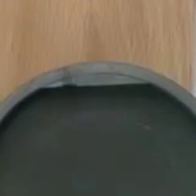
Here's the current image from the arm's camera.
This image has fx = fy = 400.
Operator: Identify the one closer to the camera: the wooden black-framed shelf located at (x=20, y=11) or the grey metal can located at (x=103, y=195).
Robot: The grey metal can.
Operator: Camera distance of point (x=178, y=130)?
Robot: 3.9 inches.
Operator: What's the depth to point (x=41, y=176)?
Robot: 3.8 inches.
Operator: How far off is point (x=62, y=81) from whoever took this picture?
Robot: 3.7 inches.
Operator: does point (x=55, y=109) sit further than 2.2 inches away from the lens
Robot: Yes.
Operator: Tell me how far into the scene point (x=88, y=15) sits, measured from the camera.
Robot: 6.9 inches.
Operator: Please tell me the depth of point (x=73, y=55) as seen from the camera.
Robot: 6.9 inches.
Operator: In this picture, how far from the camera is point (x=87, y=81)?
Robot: 3.7 inches.
